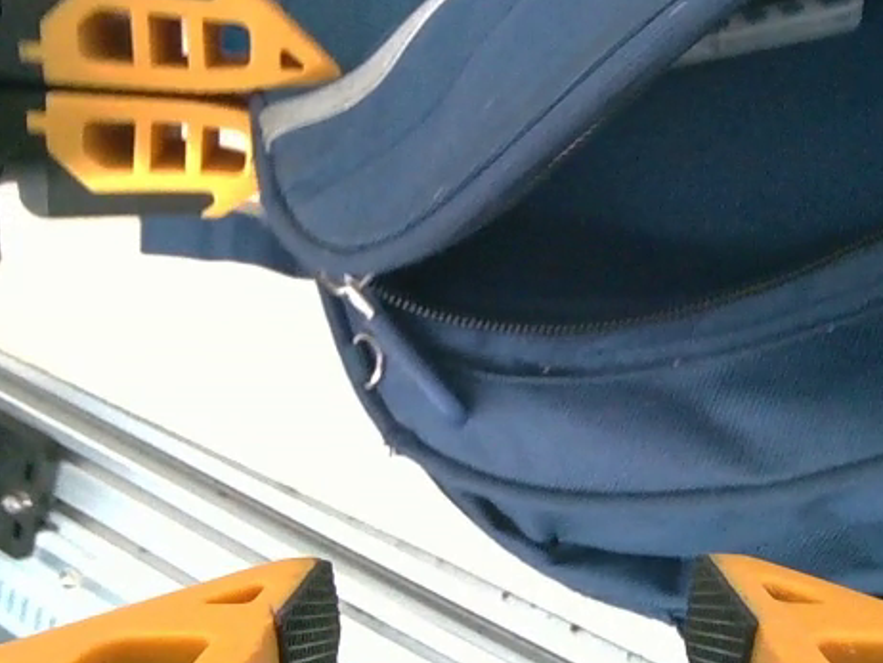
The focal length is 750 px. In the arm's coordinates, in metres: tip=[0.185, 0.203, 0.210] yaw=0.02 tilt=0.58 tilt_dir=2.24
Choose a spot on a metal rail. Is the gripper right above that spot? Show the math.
Metal rail: at (150, 478)
Going straight down, the gripper lands at: (653, 478)
Error right in the picture ≈ -0.285 m
Error up in the picture ≈ -0.044 m
Picture right, in the arm's axes = (cos(yaw), sin(yaw)) = (cos(0.02), sin(0.02)) = (1.000, 0.020)
Picture up, in the arm's axes = (-sin(yaw), cos(yaw)) = (-0.020, 1.000)
Move = error right * picture right + error up * picture up = -0.285 * (1.000, 0.020) + (-0.044) * (-0.020, 1.000) = (-0.284, -0.050) m
Target = tip + move = (0.185, 0.203) + (-0.284, -0.050) = (-0.099, 0.153) m
Distance to move = sqrt((-0.284)^2 + (-0.050)^2) = 0.288 m
Lined up (within 0.02 m)? 0.288 >= 0.02, so no
